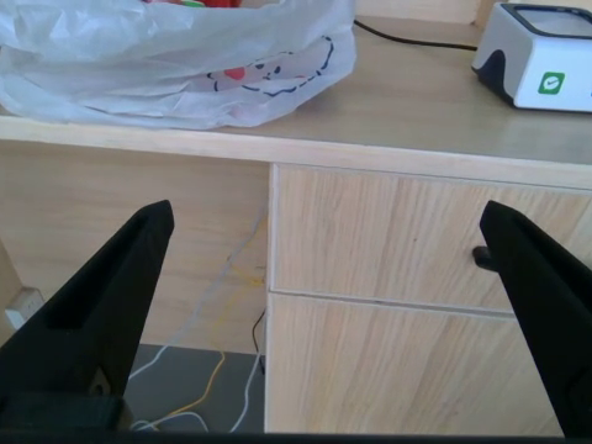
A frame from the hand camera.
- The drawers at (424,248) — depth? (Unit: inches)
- Roughly 11.9 inches.
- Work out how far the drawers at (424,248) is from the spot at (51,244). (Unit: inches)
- Roughly 37.2 inches.
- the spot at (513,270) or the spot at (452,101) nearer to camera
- The spot at (513,270).
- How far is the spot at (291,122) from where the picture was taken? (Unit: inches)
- Roughly 11.0 inches.
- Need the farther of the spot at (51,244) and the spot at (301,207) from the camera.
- The spot at (51,244).
